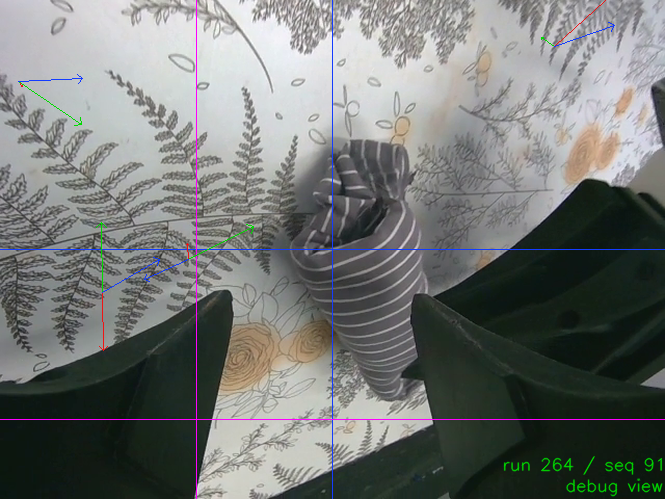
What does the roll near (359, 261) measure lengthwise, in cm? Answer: 12 centimetres.
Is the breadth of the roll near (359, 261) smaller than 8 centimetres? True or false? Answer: True.
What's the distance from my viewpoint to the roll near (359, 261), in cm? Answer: 15 centimetres.
